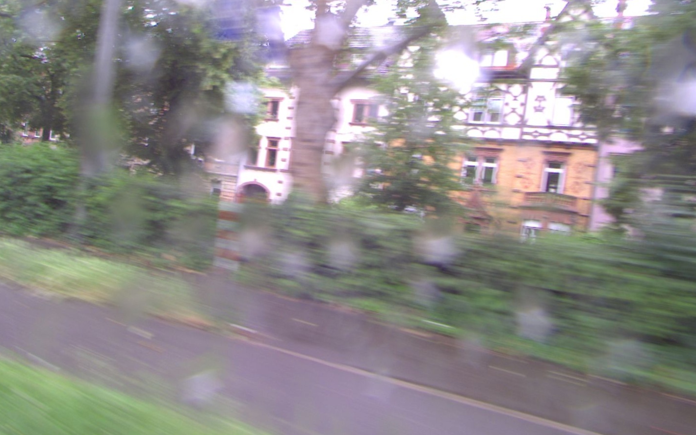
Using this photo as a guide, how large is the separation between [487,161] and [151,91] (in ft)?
76.5

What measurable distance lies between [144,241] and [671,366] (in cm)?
792

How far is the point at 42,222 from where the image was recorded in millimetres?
10104

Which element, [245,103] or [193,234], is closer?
[193,234]

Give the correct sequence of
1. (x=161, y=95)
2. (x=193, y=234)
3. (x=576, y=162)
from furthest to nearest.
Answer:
(x=576, y=162) > (x=161, y=95) > (x=193, y=234)

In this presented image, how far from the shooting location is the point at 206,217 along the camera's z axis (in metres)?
8.19

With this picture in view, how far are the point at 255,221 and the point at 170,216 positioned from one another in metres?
2.03

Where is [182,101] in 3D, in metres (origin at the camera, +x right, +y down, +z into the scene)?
(-7.29, -4.88, 20.63)

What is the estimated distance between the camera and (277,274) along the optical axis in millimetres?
7155

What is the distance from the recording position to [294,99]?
25.2 feet

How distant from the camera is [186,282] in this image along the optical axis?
7210mm

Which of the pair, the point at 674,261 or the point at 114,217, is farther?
the point at 114,217

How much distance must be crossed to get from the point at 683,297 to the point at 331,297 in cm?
389

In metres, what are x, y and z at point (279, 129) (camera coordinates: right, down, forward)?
(-5.22, -6.38, 36.25)

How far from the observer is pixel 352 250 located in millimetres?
6707

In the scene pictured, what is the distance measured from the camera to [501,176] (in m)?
30.2

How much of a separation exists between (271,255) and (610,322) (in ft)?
14.6

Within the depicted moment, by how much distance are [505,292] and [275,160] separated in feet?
104

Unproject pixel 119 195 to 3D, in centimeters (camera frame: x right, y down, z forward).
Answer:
(-432, -40, 881)

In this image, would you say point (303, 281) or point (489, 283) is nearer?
point (489, 283)

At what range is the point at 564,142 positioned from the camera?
1120 inches

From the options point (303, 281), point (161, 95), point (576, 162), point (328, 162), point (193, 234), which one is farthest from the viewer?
point (576, 162)

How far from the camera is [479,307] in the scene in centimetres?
631
